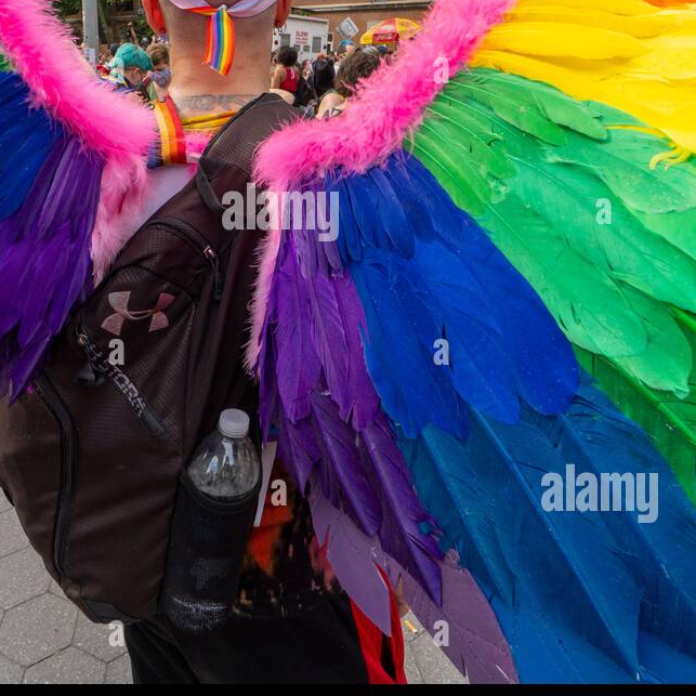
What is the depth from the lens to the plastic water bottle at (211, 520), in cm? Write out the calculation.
Edges: (236, 408), (191, 633)
Physical span across the view ≈ 37.5 cm
Apparent span = sqrt((236 - 191)^2 + (633 - 408)^2) = 229 px
Focal length ≈ 660 px
Depth = focal length * physical span / apparent span = 660 * 37.5 / 229 = 108.1 cm
